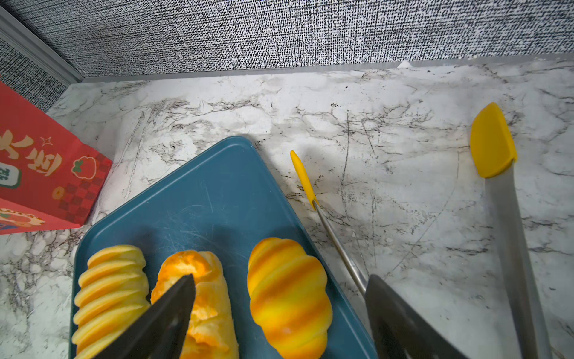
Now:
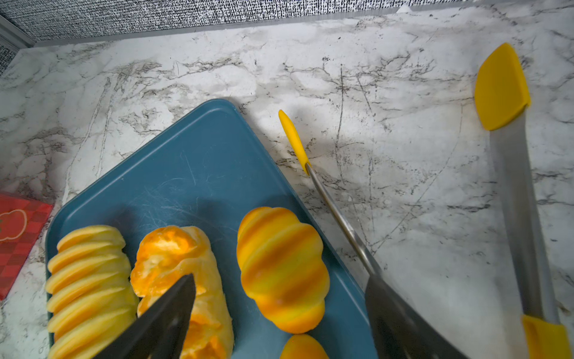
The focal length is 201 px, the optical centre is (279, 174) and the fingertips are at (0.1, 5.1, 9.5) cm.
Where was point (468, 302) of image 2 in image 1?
[469, 346]
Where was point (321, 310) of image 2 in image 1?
[323, 342]
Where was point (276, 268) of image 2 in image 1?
[283, 297]
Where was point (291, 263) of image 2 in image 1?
[297, 293]
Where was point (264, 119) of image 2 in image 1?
[277, 155]
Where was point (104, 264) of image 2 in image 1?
[127, 282]
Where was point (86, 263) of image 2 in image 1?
[112, 279]
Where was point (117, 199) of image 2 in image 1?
[142, 221]
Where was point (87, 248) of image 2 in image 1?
[114, 266]
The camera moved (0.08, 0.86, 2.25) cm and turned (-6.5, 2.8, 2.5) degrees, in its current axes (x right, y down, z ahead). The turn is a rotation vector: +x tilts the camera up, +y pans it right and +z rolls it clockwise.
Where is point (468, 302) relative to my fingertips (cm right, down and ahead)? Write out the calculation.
In image 1: (469, 346)
Lens distortion: small
With the camera's turn undone = (469, 346) rotated by (6.5, -2.8, -2.5) degrees = (443, 297)
Shift in x = 443 - 468 = -25 px
Pixels from centre = 443 - 279 = 164 px
Depth = (focal length * move right - pixels from centre * move ahead) / shift = (201 * 0.08 - 164 * 2.25) / (-25) = (16.08 - 369) / (-25) = -352.92 / (-25) = 14.1 cm
Right of the camera ≈ 13.3 cm
Down from the camera ≈ 8.4 cm
From the fingertips = (right, down, depth) - fingertips = (13.3, 8.4, 14.1) - (0.1, 5.1, 9.5) = (13.2, 3.3, 4.6) cm
Between the fingers? no
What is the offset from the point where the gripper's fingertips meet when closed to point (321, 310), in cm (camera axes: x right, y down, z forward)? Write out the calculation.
In image 1: (323, 342)
Lens distortion: small
With the camera's turn undone = (323, 342) rotated by (6.5, -2.8, -2.5) degrees = (316, 304)
Shift in y = 304 - 310 = -6 px, too small to triangulate
Depth ≈ 14.4 cm
Right of the camera ≈ 3.0 cm
Down from the camera ≈ 9.1 cm
From the fingertips = (right, down, depth) - fingertips = (3.0, 9.1, 14.4) - (0.1, 5.1, 9.5) = (2.9, 4.0, 4.9) cm
Between the fingers? no
